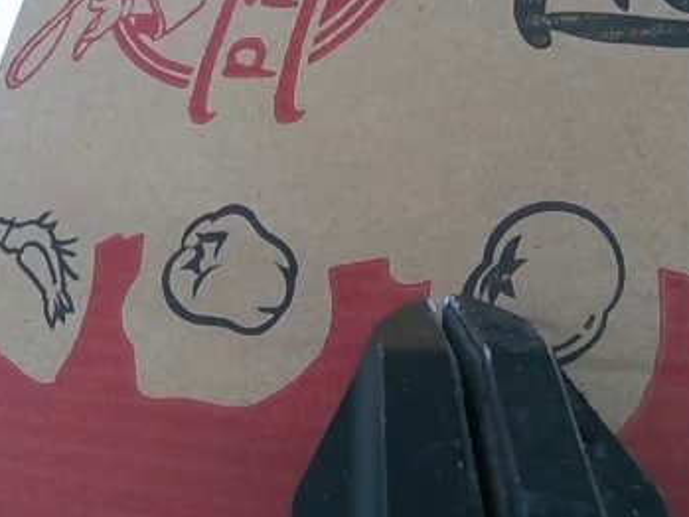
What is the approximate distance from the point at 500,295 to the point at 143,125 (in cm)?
7.6

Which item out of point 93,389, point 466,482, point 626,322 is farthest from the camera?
point 93,389

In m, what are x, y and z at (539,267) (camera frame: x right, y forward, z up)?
(0.026, 0.104, -0.001)

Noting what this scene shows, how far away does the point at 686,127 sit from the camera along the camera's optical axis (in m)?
0.103

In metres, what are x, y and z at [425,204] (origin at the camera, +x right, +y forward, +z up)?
(0.012, 0.115, 0.008)

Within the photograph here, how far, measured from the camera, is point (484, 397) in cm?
7.0

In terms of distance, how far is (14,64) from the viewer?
165 millimetres

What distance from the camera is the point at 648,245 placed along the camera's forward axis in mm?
99

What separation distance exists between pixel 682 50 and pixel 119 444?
0.333 feet

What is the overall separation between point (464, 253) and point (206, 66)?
0.065 metres

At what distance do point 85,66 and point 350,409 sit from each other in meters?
0.107

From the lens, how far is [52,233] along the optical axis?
14.2 centimetres

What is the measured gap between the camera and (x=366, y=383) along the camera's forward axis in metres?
0.080

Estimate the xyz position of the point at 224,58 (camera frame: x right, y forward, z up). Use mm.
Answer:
(-22, 143, 37)

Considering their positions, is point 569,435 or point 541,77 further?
point 541,77

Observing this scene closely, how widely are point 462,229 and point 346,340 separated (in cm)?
2.3

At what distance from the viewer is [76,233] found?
5.50 inches

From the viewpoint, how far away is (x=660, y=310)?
9.5cm

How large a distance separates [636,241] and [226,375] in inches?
2.44

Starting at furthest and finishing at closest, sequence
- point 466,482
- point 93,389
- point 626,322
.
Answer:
point 93,389
point 626,322
point 466,482

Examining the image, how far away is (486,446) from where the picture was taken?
6.5 centimetres

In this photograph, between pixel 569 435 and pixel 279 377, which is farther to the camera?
pixel 279 377

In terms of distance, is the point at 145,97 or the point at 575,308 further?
the point at 145,97
